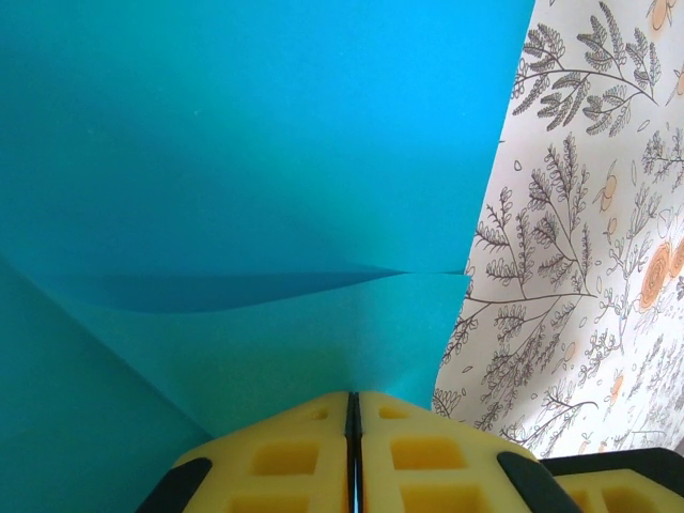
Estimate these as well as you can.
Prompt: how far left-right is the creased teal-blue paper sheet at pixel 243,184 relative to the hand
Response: left by 0.7 inches

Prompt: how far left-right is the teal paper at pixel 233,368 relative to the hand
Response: left by 0.8 inches

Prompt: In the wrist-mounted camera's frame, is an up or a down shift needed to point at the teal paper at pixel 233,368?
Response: up

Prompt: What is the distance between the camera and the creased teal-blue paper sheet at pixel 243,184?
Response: 2.6 inches

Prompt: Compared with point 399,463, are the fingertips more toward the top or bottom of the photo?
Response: top

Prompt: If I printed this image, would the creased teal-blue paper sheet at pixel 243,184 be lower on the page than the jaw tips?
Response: no

